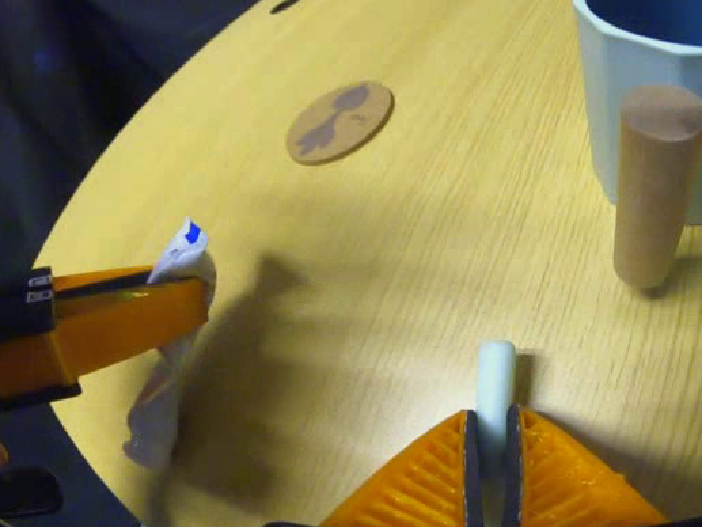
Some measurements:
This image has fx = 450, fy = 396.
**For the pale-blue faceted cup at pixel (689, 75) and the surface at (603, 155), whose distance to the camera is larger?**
the surface at (603, 155)

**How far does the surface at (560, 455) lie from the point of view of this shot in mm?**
approx. 96 millimeters

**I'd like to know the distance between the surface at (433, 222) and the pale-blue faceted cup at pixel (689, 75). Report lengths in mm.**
approx. 140 millimeters

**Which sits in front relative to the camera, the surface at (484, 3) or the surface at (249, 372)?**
the surface at (249, 372)

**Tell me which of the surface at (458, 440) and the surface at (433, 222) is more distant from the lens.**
the surface at (433, 222)

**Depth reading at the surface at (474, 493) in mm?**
approx. 86 millimeters

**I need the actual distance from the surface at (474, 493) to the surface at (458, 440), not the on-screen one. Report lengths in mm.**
approx. 32 millimeters

